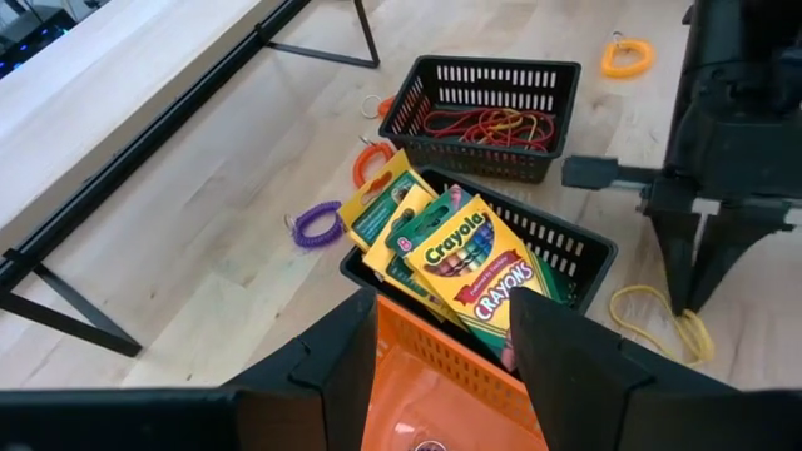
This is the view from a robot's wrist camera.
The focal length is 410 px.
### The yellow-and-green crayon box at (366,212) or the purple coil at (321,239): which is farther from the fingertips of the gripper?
The purple coil.

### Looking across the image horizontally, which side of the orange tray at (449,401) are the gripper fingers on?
Left.

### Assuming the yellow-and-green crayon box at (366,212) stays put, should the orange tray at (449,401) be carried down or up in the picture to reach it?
Up.

